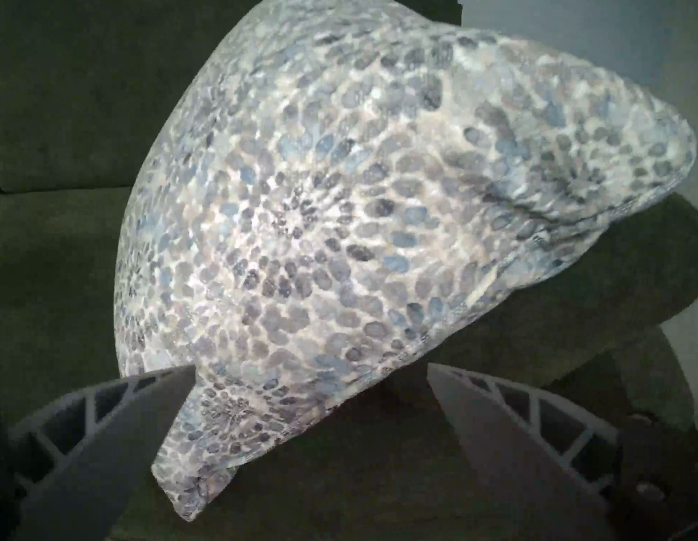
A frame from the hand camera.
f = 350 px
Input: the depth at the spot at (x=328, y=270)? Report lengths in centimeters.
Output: Approx. 16 cm
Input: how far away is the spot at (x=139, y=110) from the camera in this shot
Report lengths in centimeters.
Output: Approx. 57 cm
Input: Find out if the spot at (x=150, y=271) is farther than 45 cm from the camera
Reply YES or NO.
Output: NO
